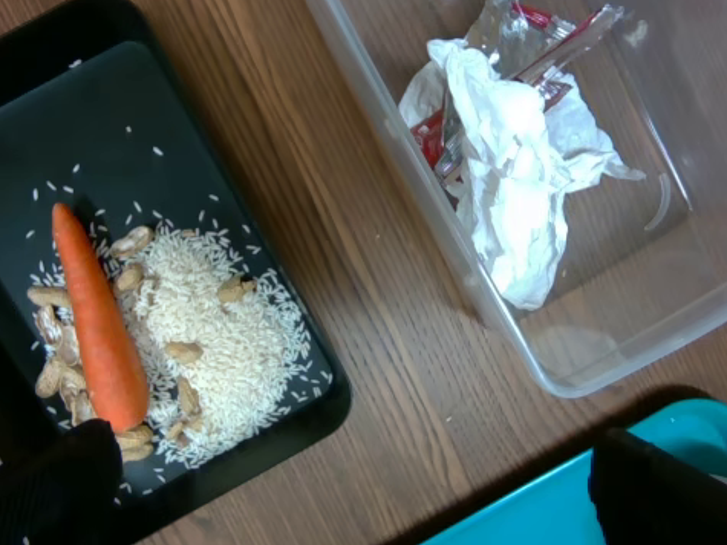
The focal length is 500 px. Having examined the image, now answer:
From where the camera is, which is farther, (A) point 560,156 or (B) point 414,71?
(B) point 414,71

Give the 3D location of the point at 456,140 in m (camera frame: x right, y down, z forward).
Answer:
(0.049, -0.070, 0.263)

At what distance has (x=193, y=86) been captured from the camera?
0.299 m

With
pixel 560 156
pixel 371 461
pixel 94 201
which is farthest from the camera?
pixel 371 461

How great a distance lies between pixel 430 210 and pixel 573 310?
0.125 metres

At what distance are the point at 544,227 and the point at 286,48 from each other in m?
0.188

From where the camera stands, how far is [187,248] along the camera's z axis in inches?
11.80

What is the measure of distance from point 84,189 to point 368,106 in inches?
6.99

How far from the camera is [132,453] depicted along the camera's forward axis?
298mm

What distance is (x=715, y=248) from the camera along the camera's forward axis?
12.97 inches

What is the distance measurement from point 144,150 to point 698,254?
0.363 m

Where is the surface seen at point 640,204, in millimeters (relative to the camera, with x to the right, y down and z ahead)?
(182, -45, 327)

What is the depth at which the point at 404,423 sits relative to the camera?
32.4cm

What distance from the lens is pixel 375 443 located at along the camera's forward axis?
0.323 metres

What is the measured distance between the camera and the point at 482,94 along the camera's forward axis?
22.7 centimetres

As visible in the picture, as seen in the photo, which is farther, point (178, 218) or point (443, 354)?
point (443, 354)

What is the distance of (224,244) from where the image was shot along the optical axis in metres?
0.303
